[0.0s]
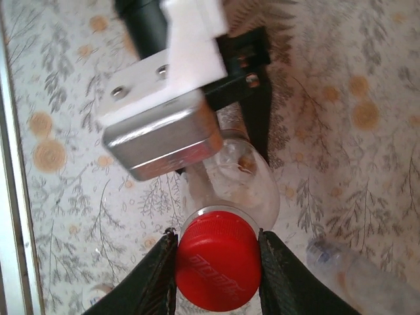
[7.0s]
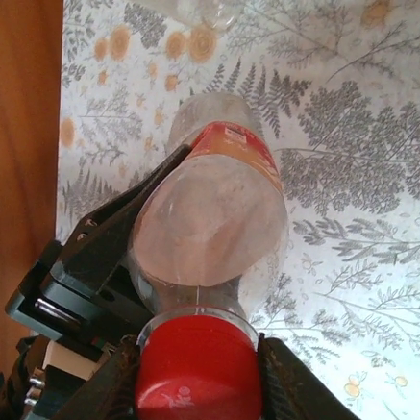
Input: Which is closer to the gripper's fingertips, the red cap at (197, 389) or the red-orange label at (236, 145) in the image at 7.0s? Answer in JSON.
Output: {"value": "red cap"}
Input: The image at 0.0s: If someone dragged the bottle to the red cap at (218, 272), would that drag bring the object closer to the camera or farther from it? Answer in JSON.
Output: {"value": "closer"}
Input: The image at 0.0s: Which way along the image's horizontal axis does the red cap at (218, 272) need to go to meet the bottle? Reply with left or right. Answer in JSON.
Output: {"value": "right"}
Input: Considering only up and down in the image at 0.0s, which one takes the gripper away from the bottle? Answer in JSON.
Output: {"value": "up"}
